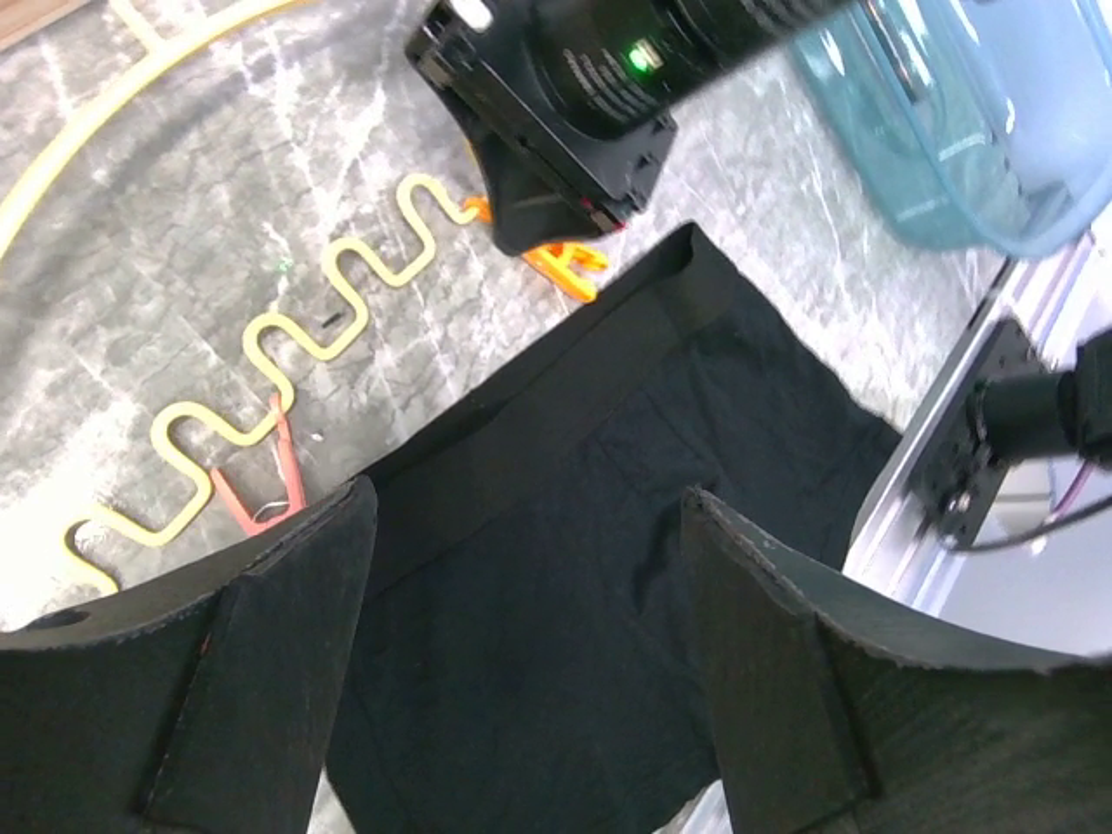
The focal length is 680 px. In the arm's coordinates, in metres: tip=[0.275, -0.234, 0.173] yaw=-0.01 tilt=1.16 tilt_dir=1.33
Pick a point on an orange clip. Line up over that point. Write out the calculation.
Orange clip: at (553, 259)
Where the gripper would land: (366, 533)
Error right in the image ≈ 0.080 m
Error up in the image ≈ 0.138 m
Image right, in the arm's axes = (cos(yaw), sin(yaw)) = (cos(-0.01), sin(-0.01)) = (1.000, -0.010)
Image up, in the arm's axes = (-sin(yaw), cos(yaw)) = (0.010, 1.000)
Move = error right * image right + error up * image up = 0.080 * (1.000, -0.010) + 0.138 * (0.010, 1.000) = (0.081, 0.137) m
Target = tip + move = (0.275, -0.234) + (0.081, 0.137) = (0.356, -0.097) m
Length of the move = sqrt(0.081^2 + 0.137^2) = 0.159 m
Already lined up (within 0.02 m)? 0.159 >= 0.02, so no
